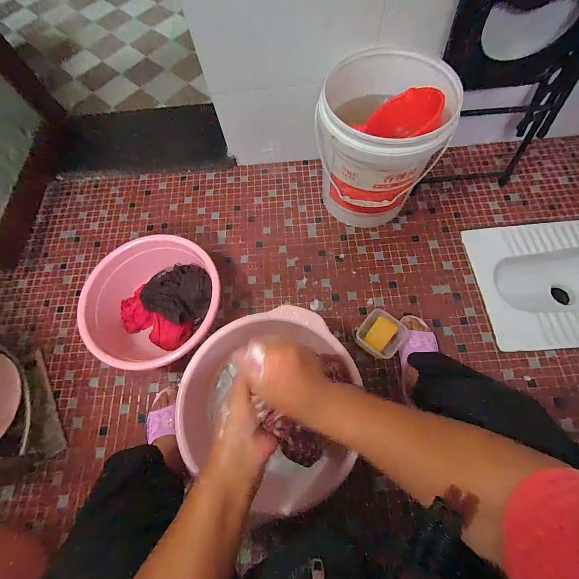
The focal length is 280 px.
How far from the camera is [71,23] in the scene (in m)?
1.253

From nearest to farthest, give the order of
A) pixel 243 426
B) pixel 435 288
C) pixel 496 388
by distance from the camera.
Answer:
pixel 243 426, pixel 496 388, pixel 435 288

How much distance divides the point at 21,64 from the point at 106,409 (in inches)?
45.20

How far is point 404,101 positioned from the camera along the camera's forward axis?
643mm

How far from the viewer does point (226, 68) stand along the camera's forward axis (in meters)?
0.841

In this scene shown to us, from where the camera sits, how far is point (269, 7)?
0.797 meters

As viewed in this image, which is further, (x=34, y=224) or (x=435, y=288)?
(x=34, y=224)

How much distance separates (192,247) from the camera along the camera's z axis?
0.754 meters

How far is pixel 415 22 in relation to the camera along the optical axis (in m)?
0.787

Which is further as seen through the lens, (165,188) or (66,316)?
(165,188)

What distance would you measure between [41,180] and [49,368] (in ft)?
2.108

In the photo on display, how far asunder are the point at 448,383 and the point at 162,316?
2.271 feet

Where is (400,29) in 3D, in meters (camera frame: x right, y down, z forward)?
(0.318, -0.744, 0.812)

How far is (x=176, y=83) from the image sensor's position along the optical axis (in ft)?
3.611

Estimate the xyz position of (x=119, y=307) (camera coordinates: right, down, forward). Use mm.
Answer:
(-478, 50, 796)

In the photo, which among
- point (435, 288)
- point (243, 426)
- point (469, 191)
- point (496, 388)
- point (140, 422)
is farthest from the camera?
point (469, 191)

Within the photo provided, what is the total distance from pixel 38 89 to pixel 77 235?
544 millimetres

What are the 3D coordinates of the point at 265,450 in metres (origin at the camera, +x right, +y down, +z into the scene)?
(-0.027, 0.185, 0.327)

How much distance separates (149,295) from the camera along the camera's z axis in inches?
31.28

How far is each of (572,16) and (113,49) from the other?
4.946 feet

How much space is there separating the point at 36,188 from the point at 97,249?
30.7 cm

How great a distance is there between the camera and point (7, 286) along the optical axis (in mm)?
893

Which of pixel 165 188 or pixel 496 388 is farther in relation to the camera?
pixel 165 188
